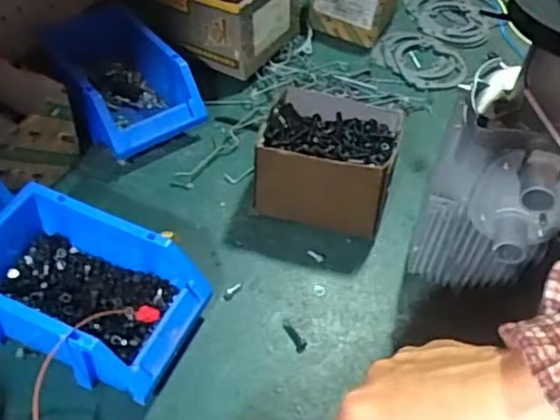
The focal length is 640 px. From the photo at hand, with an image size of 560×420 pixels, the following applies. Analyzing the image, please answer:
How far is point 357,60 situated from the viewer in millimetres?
858

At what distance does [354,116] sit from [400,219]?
0.404 ft

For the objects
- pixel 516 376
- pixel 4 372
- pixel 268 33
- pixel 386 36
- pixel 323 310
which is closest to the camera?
pixel 516 376

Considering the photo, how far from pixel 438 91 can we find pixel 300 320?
392 mm

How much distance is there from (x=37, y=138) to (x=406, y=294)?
0.381 m

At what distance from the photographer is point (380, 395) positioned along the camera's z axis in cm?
30.1

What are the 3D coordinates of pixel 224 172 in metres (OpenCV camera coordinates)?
(-0.061, -0.042, 0.704)

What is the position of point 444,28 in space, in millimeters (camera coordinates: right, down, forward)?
(244, -270, 926)

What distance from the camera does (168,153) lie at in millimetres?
719

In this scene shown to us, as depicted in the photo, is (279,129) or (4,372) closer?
(4,372)

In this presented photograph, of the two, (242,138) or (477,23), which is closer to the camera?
(242,138)

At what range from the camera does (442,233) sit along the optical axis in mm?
545

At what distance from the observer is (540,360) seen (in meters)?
0.257

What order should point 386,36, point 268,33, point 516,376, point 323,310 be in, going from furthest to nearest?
point 386,36 > point 268,33 > point 323,310 > point 516,376

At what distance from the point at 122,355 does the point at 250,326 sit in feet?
0.375

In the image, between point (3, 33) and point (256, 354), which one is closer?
point (256, 354)

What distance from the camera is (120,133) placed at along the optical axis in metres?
0.670

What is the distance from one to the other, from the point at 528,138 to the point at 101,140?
458mm

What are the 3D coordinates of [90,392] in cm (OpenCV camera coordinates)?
(-15.4, 14.8, 53.4)

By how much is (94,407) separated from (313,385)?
180 mm

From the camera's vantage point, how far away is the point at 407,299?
607 mm

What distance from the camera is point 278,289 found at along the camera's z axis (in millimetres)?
614

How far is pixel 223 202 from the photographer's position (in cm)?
67.6
